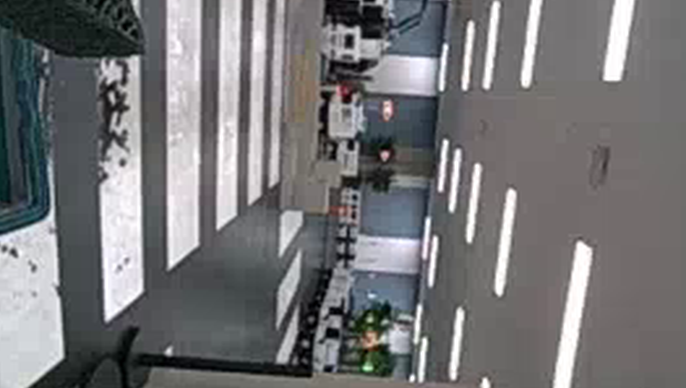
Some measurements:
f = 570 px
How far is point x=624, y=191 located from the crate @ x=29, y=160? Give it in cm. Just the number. 375
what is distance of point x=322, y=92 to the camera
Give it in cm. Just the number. 915
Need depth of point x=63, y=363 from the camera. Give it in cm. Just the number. 214
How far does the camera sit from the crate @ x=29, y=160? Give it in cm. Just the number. 39
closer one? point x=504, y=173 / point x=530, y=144 point x=530, y=144
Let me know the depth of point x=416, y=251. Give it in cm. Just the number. 1271
